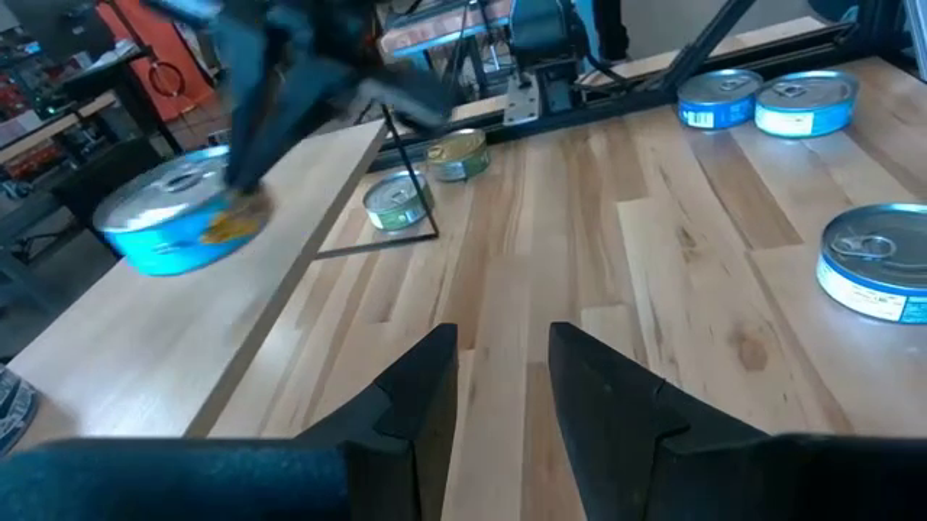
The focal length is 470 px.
> Does the TCP fall short of the silver-lidded tin @ (874, 240) after 4in along its heading? True or false?
true
> How far left/right must the TCP travel to sit in line with the silver-lidded tin @ (874, 240)? Report lengths in inches.
right: 10.3
